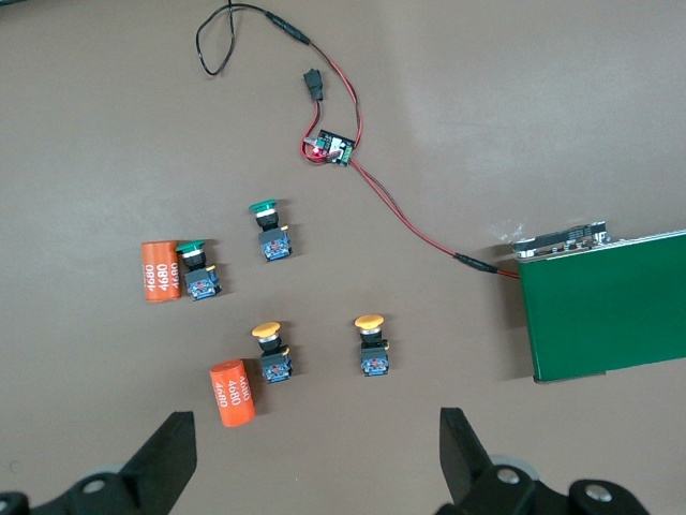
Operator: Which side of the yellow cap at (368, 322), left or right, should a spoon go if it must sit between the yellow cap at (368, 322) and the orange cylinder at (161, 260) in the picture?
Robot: Left.
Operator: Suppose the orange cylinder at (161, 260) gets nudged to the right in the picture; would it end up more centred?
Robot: Yes.
